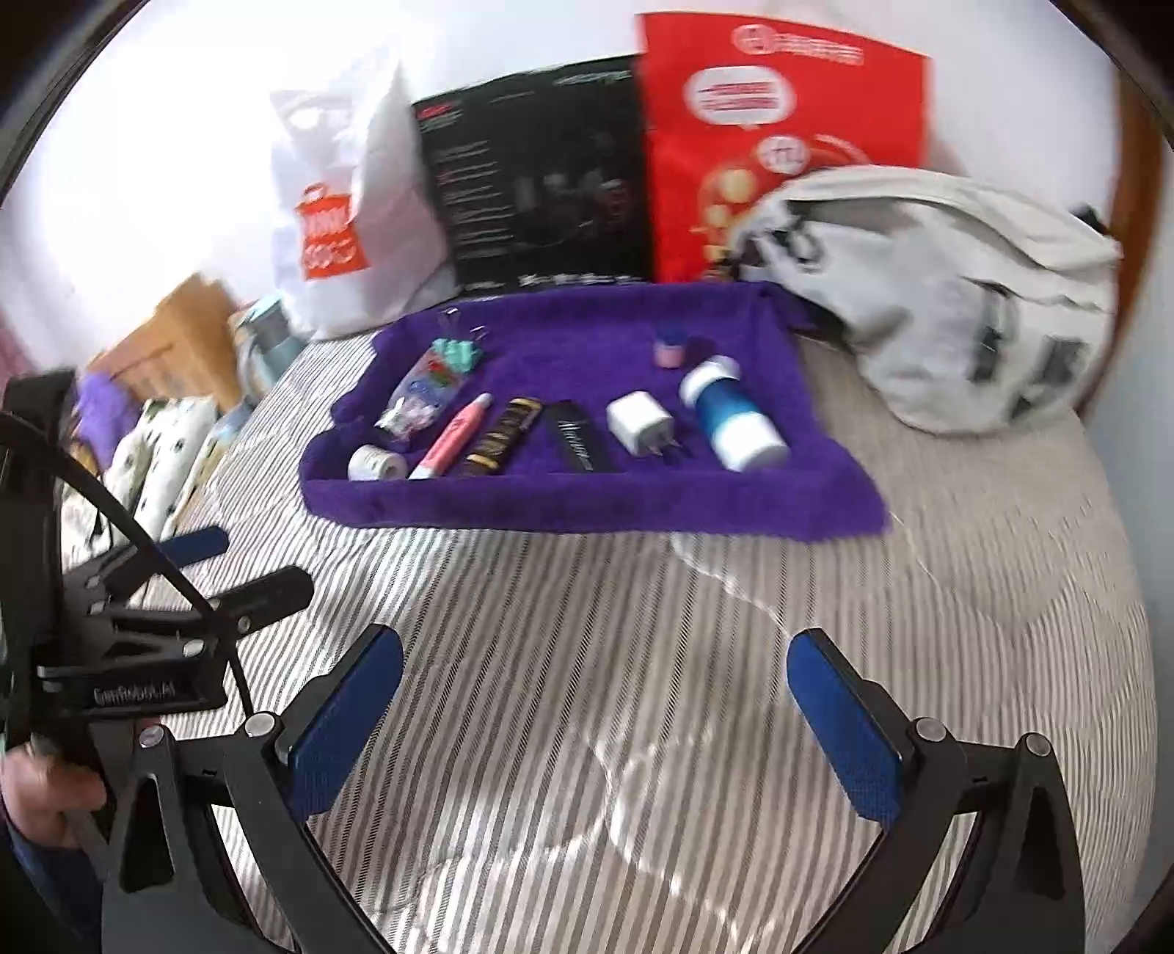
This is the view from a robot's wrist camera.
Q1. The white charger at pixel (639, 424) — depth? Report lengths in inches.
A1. 10.2 in, roughly.

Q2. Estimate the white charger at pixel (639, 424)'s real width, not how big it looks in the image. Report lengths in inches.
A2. Around 1.6 in, I'd say.

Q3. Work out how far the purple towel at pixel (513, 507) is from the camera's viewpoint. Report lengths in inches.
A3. The camera is 9.6 in from the purple towel at pixel (513, 507).

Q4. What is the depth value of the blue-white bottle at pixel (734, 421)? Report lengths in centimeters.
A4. The depth is 24.1 cm.

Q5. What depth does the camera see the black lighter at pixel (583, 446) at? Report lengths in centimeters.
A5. Looks like 27.4 cm.

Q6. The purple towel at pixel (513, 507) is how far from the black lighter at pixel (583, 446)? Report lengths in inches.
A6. 2.4 in or so.

